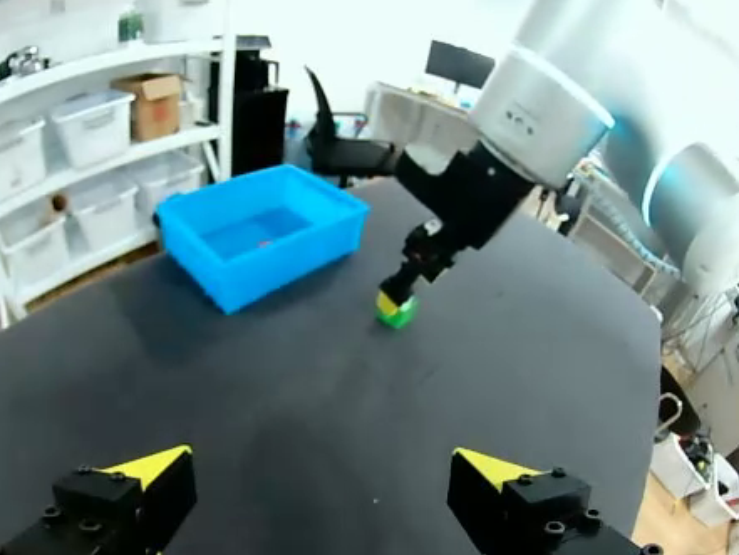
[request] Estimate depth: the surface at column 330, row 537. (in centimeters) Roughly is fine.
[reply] 21 cm
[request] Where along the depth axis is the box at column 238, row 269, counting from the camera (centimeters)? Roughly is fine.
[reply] 34 cm
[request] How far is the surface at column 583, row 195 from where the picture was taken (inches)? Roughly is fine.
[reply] 85 in
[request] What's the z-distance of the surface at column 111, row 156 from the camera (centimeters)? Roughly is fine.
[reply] 100 cm
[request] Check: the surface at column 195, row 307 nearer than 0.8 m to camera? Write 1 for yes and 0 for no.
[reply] 1
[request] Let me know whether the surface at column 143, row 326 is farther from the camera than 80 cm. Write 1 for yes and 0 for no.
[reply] 0
